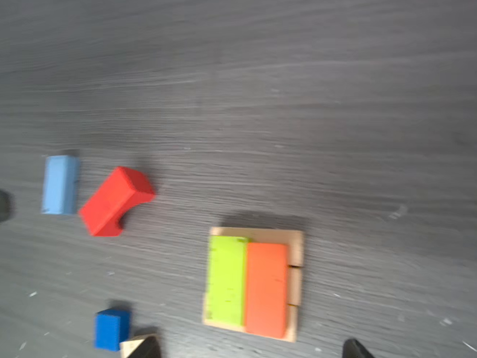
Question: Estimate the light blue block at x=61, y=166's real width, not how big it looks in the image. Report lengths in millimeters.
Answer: Around 35 millimeters, I'd say.

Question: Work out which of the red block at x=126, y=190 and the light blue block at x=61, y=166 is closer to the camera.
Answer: Pretty sure it's the red block.

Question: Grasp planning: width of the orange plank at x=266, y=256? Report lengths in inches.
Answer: 1.2 inches

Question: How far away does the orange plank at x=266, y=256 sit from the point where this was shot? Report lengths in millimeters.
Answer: Estimated at 175 millimeters.

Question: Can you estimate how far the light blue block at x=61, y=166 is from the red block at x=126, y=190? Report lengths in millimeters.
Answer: ~116 millimeters

